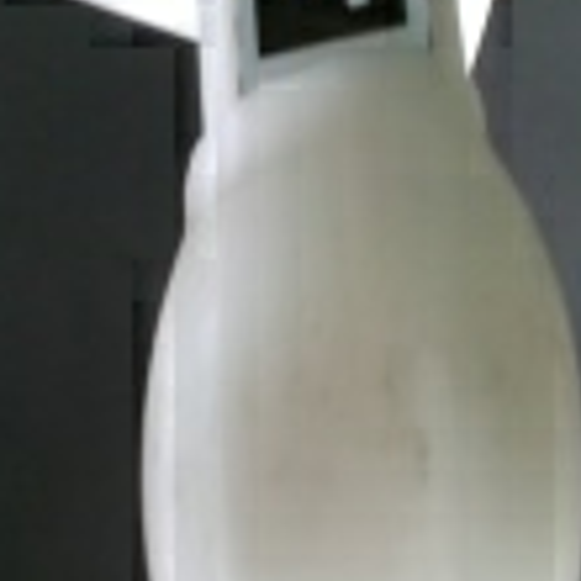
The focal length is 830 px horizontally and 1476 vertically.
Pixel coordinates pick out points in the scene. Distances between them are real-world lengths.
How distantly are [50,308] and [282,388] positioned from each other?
0.22m

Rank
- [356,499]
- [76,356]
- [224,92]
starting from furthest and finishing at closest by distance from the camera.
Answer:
[76,356], [224,92], [356,499]

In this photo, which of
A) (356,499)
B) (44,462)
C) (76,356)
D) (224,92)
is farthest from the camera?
(44,462)

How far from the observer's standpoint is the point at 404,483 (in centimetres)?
9.0

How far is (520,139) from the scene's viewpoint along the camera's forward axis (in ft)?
0.86

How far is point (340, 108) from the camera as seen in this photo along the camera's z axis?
4.06 inches

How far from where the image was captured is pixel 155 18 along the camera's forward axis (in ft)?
0.69

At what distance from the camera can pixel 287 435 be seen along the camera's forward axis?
0.09 m

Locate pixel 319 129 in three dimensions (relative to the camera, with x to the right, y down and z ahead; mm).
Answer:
(4, -11, 102)

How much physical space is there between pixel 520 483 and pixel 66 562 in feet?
0.96

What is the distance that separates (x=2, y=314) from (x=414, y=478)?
0.24 meters

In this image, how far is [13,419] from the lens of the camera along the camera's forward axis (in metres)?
0.32

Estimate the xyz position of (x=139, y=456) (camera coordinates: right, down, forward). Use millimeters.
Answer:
(-59, 36, 328)

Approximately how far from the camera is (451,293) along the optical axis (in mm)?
94

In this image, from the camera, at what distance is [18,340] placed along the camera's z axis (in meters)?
0.30

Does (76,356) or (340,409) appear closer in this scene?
(340,409)

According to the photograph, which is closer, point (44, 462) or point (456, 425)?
point (456, 425)

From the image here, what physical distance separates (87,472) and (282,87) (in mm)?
244

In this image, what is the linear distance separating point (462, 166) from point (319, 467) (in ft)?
0.09

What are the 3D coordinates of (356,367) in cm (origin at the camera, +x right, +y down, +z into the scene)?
(0.7, 0.5, 9.1)

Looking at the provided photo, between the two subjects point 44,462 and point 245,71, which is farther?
point 44,462

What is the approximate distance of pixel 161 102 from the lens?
25.8 centimetres
